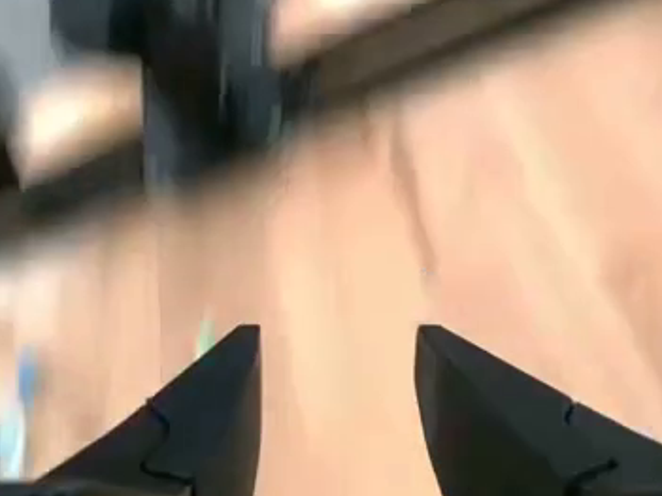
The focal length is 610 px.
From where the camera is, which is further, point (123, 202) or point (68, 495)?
point (123, 202)

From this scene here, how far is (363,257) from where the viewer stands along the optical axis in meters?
0.414

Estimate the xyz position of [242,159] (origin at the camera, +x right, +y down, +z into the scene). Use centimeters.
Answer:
(-7.4, -7.3, 49.9)

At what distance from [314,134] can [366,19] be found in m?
0.106

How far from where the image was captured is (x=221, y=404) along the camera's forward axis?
0.238ft

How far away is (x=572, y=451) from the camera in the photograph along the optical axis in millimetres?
65

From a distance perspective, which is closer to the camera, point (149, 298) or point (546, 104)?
point (546, 104)

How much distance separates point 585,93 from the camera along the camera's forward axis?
0.417 meters

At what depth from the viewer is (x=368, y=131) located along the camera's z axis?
46.7 centimetres

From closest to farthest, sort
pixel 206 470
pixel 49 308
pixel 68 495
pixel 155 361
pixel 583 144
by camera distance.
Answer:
pixel 68 495 → pixel 206 470 → pixel 583 144 → pixel 155 361 → pixel 49 308

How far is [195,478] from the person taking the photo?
0.187ft

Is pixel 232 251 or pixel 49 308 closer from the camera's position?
pixel 232 251

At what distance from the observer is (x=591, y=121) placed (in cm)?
40.6

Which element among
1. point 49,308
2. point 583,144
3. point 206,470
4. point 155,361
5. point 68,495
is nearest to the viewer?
point 68,495

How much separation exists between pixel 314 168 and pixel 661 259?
0.238 m

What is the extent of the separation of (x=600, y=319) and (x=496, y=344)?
2.21 inches

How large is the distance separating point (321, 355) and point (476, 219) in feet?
0.431

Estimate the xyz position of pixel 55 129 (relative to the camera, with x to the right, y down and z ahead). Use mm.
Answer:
(-278, -120, 596)

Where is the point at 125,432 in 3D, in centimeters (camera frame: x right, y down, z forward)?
(-2.2, 2.0, 6.5)

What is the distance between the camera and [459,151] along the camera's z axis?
0.429 m

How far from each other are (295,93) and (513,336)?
256 mm

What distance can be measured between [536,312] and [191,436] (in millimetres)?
321

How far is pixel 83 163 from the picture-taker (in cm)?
53.4
